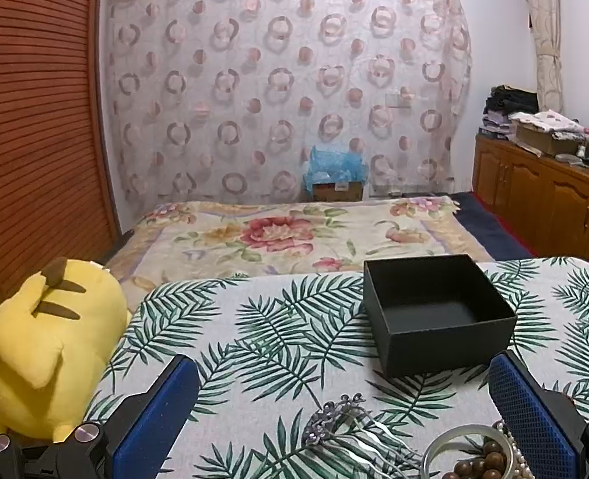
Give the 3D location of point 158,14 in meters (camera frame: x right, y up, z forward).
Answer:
(-0.877, 1.364, 1.769)

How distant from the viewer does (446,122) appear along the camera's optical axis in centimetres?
207.4

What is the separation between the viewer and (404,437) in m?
0.244

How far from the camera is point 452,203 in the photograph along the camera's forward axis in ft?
4.950

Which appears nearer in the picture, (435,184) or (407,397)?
(407,397)

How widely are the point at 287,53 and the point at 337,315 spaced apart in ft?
6.394

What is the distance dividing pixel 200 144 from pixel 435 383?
6.858 ft

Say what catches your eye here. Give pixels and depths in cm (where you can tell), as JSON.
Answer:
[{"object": "yellow plush toy", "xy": [46, 354], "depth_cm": 44.1}, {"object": "floral cover", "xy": [286, 231], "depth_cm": 132.6}, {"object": "pale jade bangle", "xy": [467, 462]}, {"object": "purple hair comb", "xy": [350, 427], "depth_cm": 26.0}]

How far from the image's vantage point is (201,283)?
0.478 m

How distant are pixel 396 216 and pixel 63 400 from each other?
1.285m

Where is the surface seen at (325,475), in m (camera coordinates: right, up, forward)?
(0.018, -0.172, 0.222)

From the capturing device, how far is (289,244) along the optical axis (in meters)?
1.229

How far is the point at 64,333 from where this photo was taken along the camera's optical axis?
1.682ft

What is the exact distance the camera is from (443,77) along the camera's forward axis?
1.959 metres

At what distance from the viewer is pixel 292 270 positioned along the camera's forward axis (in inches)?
41.43

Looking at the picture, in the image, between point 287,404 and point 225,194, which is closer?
point 287,404

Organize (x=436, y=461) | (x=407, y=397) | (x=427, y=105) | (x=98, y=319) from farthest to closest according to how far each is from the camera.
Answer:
(x=427, y=105) > (x=98, y=319) > (x=407, y=397) > (x=436, y=461)

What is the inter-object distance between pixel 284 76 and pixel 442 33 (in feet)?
3.404
